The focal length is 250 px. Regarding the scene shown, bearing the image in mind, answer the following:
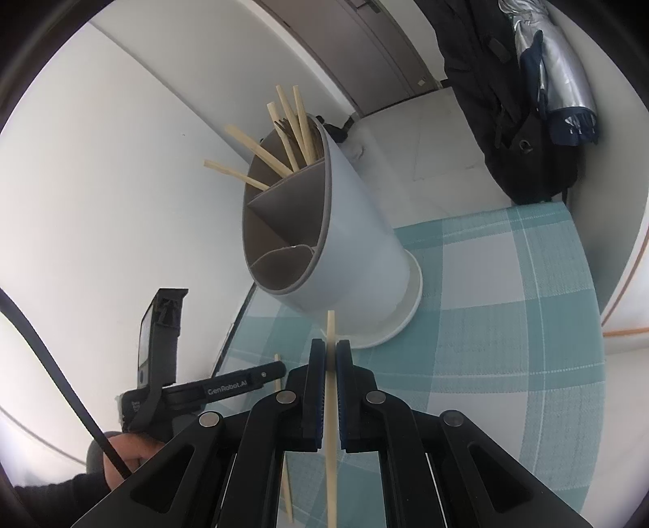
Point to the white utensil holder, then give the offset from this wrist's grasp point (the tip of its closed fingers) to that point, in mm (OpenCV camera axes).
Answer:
[357,228], offset (14, -69, 18)

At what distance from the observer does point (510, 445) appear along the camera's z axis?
101 millimetres

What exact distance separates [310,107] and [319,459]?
2142 mm

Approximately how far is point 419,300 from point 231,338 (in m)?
1.064

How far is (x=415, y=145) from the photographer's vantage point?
3.902ft

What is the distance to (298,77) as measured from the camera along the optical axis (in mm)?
1543

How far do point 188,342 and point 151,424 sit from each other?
0.967 m

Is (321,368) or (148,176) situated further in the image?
(148,176)

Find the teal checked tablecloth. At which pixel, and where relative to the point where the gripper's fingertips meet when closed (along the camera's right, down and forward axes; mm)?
(507, 325), offset (129, -5, 20)

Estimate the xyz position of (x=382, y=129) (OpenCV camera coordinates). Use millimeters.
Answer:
(380, -1139, 1589)

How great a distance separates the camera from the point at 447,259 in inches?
8.58

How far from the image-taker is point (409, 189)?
100.6 cm

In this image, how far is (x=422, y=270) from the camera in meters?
0.229

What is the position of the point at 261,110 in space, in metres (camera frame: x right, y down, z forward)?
(-0.451, -1.101, 1.285)

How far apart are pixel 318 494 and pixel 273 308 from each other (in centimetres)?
24.7

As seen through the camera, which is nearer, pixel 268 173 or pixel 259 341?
pixel 268 173

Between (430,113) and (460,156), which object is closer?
(460,156)

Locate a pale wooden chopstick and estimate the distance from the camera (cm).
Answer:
[331, 410], 11.1 cm

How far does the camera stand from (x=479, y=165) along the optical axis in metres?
0.816

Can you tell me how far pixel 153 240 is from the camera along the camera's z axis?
2.729 feet
